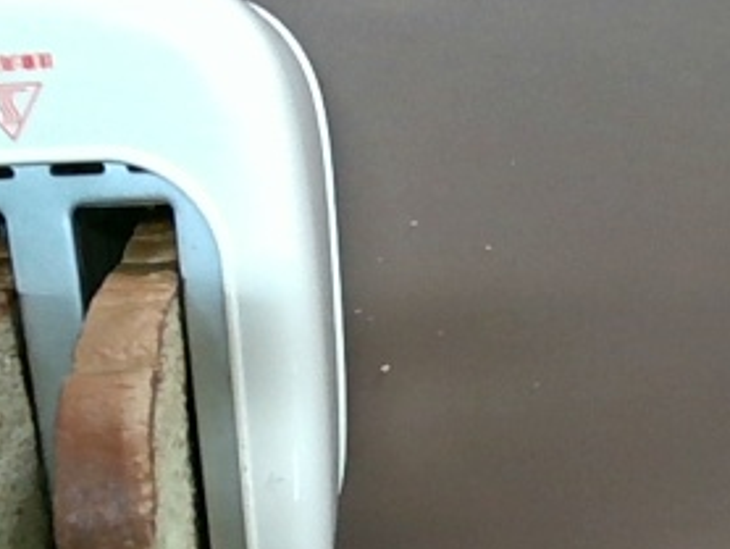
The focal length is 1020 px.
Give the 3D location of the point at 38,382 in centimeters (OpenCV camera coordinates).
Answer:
(-8.4, 2.8, 27.0)

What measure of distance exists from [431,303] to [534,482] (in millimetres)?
94

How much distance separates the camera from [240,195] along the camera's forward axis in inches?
10.17

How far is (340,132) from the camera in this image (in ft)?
1.37

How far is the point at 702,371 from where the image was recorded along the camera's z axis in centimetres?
43.5

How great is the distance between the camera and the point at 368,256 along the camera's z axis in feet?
1.39

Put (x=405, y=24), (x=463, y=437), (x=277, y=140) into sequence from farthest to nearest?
1. (x=463, y=437)
2. (x=405, y=24)
3. (x=277, y=140)

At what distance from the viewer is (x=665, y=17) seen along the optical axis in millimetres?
411

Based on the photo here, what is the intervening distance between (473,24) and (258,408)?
0.21 metres

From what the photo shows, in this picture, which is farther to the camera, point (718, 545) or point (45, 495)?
point (718, 545)

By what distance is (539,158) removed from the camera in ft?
1.38

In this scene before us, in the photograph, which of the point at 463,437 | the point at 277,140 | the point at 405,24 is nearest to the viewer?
the point at 277,140

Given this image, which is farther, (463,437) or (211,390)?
(463,437)

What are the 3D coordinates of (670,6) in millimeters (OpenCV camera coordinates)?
(123, -107, 410)

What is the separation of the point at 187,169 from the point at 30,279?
50 mm

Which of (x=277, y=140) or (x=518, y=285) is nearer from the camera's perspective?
(x=277, y=140)

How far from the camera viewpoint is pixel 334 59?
41.2cm

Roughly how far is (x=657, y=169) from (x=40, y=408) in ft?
0.88

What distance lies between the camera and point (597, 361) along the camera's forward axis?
0.43 meters

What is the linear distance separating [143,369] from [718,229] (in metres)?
0.29

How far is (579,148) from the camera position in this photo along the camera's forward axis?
1.374 ft

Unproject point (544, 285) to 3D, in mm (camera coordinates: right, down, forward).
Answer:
(77, 5, 428)

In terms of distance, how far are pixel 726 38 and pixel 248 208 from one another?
246 mm
